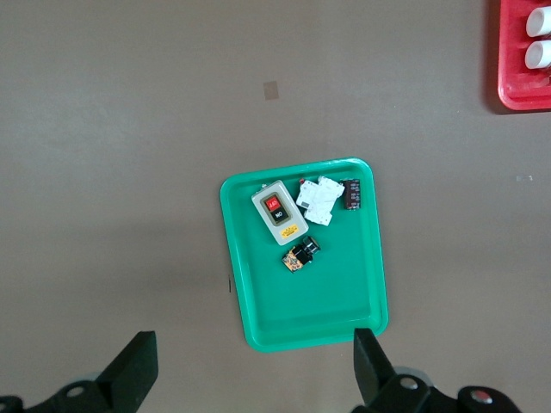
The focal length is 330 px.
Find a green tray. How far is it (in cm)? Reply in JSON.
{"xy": [314, 305], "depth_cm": 62.4}
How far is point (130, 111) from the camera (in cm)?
56.7
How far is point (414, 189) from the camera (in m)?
0.584
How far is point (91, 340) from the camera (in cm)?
63.8
